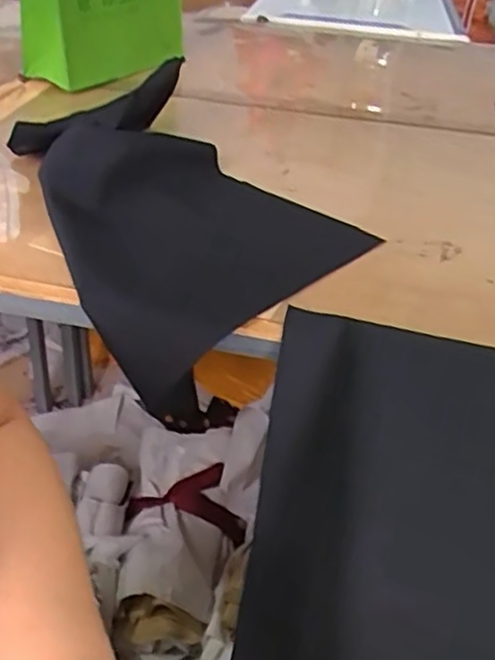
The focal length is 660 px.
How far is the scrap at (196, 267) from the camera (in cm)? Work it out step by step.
Edge pixels: (15, 122), (233, 330)
Real span ≈ 33.1 cm
Span in pixels = √((233 - 15)² + (330 - 122)²) = 301 px
Depth = focal length · real span / span in pixels = 660 · 33.1 / 301 = 72.6 cm
